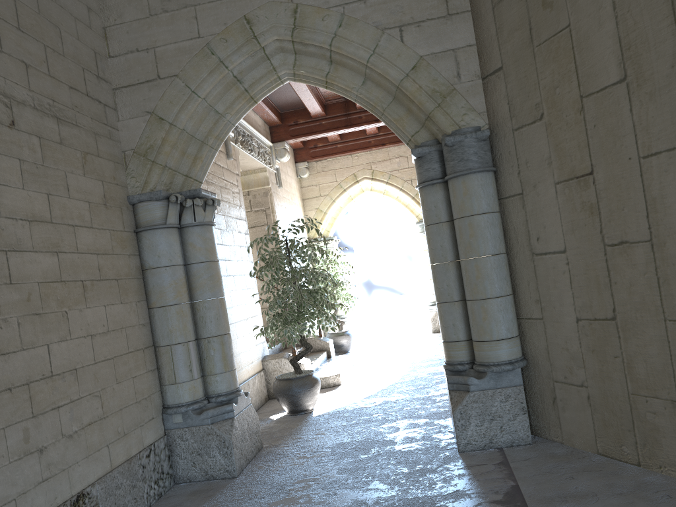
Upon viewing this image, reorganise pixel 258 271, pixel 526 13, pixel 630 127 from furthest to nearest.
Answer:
1. pixel 258 271
2. pixel 526 13
3. pixel 630 127

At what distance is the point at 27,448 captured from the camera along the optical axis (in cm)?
232

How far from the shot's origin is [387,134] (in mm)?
8906

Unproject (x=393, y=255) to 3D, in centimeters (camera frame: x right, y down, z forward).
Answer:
(103, -47, 1093)

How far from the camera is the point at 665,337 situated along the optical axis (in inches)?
95.8

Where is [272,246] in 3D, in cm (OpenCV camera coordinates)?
(-81, -42, 724)

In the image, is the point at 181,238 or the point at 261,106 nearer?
the point at 181,238

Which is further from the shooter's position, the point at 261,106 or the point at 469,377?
the point at 261,106

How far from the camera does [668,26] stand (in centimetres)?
222

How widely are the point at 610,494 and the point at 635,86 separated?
1.68m

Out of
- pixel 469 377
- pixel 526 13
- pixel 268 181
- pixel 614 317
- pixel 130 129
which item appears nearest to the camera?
pixel 614 317

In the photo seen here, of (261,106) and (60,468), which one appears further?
(261,106)

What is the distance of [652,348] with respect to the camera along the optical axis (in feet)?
8.20

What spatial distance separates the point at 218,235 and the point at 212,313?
1.52 meters

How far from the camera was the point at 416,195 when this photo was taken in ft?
29.5

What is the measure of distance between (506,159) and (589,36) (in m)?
0.78

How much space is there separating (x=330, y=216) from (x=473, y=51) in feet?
20.2

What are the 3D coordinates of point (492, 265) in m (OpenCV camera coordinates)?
(0.84, -0.09, 3.19)

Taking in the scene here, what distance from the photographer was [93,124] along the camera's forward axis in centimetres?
321

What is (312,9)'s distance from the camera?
3.32 meters

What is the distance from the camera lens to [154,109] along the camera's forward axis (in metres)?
3.46

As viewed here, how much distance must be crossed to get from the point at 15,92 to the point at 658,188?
277cm

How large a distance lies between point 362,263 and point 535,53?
8185 millimetres
